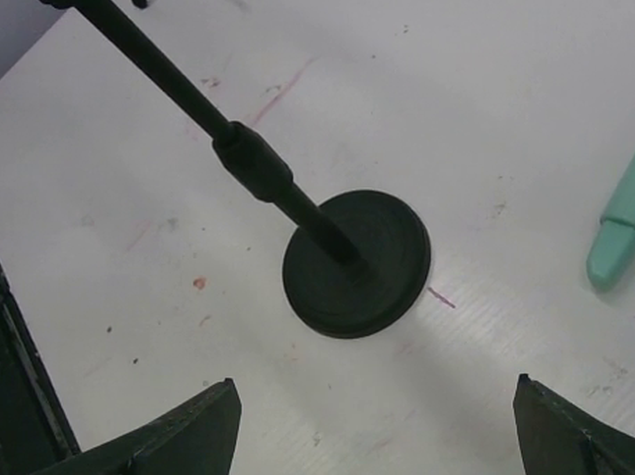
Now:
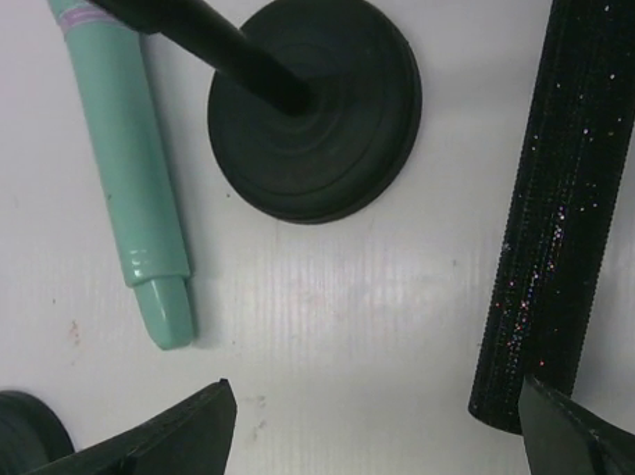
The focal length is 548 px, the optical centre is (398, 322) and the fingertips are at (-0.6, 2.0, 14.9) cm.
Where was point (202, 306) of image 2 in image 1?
[628, 272]
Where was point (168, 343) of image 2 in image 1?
[600, 278]
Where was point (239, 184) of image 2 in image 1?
out of view
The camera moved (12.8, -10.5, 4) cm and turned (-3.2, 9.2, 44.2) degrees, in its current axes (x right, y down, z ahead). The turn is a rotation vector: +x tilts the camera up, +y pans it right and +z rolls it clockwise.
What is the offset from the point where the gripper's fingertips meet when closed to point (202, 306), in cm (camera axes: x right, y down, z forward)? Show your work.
Match in image 1: (628, 272)
Lens distortion: small
Without the rotation = (628, 272) rotated by (3.2, -9.2, -44.2) degrees = (434, 136)
Parallax in x = 434 − 202 = 232 px
Pixels from centre = 434 − 398 = 36 px
Depth = (focal length × move right − pixels from centre × move ahead) ÷ parallax = (548 × 12.8 − 36 × 4) ÷ 232 = (7014.4 − 144) ÷ 232 = 6870.4 ÷ 232 = 29.6 cm
Right of the camera = (x − centre x) × depth ÷ focal length = (202 − 398) × 29.6 ÷ 548 = -10.6 cm
Down from the camera = (y − centre y) × depth ÷ focal length = (306 − 322) × 29.6 ÷ 548 = -0.9 cm
From the fingertips = (right, down, depth) − fingertips = (-10.6, -0.9, 29.6) − (-0.6, 2.0, 14.9) = (-10.0, -2.9, 14.7) cm
Between the fingers? no
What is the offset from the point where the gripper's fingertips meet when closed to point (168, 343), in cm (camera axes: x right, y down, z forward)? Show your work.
Match in image 1: (600, 278)
Lens distortion: small
Without the rotation = (600, 278) rotated by (3.2, -9.2, -44.2) degrees = (419, 158)
Parallax in x = 419 − 168 = 251 px
Pixels from centre = 419 − 398 = 21 px
Depth = (focal length × move right − pixels from centre × move ahead) ÷ parallax = (548 × 12.8 − 21 × 4) ÷ 251 = (7014.4 − 84) ÷ 251 = 6930.4 ÷ 251 = 27.6 cm
Right of the camera = (x − centre x) × depth ÷ focal length = (168 − 398) × 27.6 ÷ 548 = -11.6 cm
Down from the camera = (y − centre y) × depth ÷ focal length = (343 − 322) × 27.6 ÷ 548 = 1.1 cm
From the fingertips = (right, down, depth) − fingertips = (-11.6, 1.1, 27.6) − (-0.6, 2.0, 14.9) = (-11.0, -0.9, 12.7) cm
Between the fingers? no
